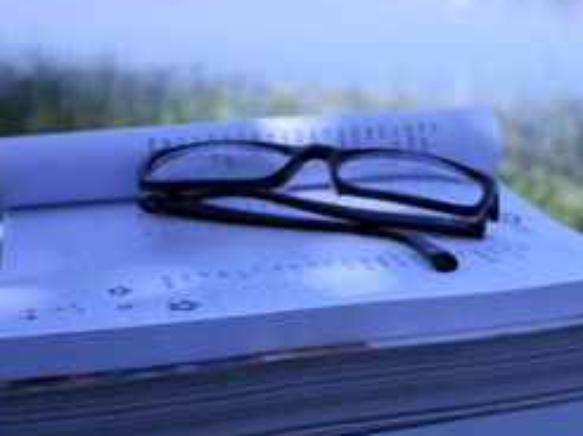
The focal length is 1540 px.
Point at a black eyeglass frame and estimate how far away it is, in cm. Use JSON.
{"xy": [266, 188], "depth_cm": 61.2}
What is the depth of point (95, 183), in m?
0.621
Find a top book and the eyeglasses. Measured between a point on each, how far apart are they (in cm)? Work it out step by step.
Top book: pixel (266, 276), depth ≈ 50.8 cm
Eyeglasses: pixel (354, 178), depth ≈ 64.7 cm
Offset across the image ≈ 5.1 cm
Depth offset = 64.7 − 50.8 = 13.9 cm
Straight-line distance = √(offset across the image² + depth offset²) = √(5.1² + 13.9²) = 14.8 cm
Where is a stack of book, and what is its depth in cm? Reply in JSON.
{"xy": [304, 380], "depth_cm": 46.8}
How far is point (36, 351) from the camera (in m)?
0.444
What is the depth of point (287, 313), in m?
0.465
